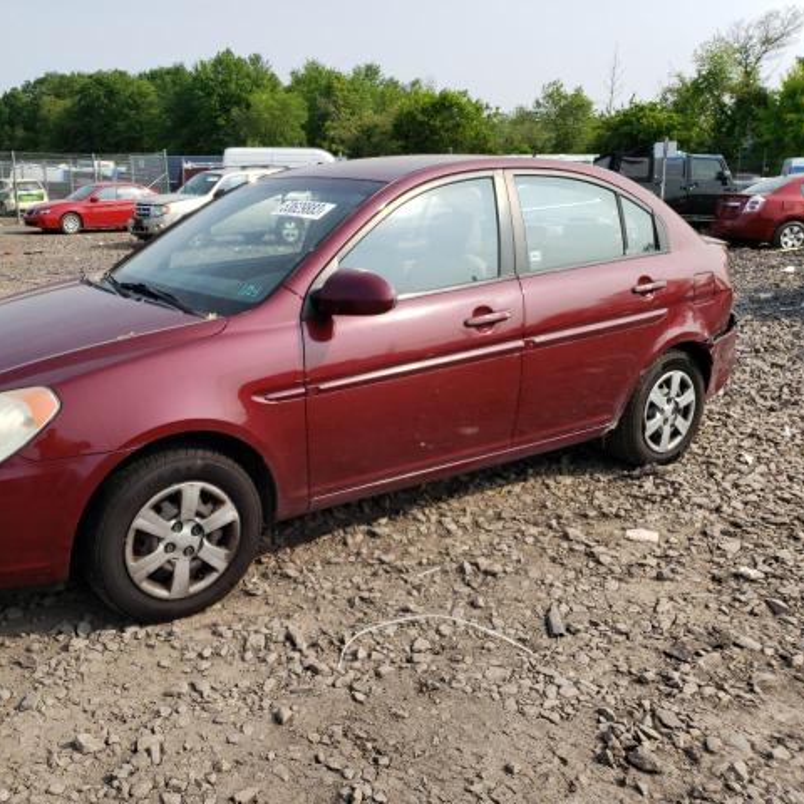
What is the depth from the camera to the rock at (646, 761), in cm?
255.7
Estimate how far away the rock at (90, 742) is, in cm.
264.8
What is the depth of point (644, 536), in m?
4.01
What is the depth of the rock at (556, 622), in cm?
328.9
